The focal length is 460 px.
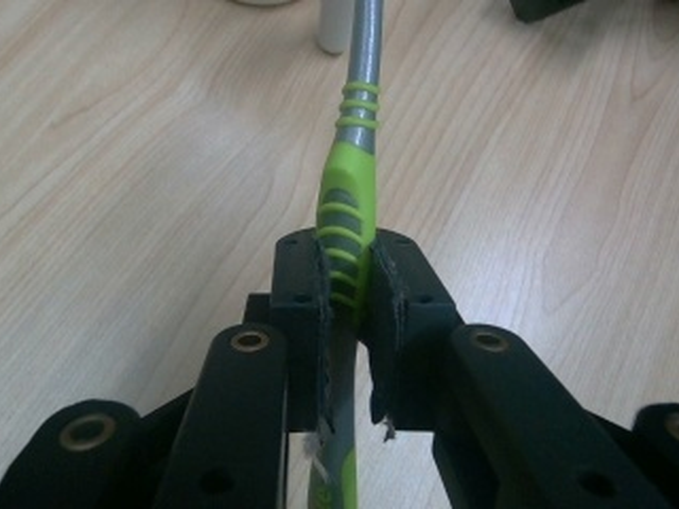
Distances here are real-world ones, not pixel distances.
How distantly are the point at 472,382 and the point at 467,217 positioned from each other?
15.3cm

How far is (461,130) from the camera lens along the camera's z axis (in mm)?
224

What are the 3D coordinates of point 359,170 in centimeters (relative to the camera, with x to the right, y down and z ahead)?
(0.4, -1.7, 9.5)

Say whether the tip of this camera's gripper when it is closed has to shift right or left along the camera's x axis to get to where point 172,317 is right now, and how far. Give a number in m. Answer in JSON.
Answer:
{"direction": "left", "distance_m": 0.065}

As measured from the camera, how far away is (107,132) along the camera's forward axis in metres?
0.20

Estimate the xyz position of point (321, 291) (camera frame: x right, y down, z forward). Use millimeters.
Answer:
(-3, 7, 84)

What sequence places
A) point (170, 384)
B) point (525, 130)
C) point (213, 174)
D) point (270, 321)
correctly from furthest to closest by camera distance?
point (525, 130) > point (213, 174) > point (170, 384) > point (270, 321)

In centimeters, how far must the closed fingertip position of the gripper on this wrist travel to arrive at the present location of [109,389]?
10.8

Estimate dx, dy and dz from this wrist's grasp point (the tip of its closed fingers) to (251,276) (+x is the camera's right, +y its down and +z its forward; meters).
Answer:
(-0.036, 0.002, 0.072)

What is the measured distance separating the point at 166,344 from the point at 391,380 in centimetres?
11.9

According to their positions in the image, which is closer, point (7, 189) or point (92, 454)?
point (92, 454)

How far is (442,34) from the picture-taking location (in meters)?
0.24

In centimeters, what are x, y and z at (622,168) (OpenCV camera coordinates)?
(13.5, -4.1, 23.1)

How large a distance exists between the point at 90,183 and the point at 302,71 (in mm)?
111

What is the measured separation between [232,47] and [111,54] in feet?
0.19

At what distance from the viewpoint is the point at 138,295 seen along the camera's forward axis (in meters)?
0.18

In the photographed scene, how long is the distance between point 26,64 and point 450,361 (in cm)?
23.1

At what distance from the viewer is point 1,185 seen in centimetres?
18.1

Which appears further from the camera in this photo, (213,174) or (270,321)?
(213,174)

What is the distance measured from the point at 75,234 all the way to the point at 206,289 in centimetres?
5.9

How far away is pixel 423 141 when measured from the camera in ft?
0.72

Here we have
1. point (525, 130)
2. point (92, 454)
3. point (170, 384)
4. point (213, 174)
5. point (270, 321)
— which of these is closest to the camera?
point (92, 454)

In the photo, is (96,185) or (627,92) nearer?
(96,185)

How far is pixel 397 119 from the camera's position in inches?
8.69

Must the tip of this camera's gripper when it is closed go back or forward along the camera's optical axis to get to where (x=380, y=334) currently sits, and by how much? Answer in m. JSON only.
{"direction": "back", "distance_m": 0.026}

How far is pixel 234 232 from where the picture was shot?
0.19 m

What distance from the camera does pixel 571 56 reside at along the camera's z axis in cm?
25.0
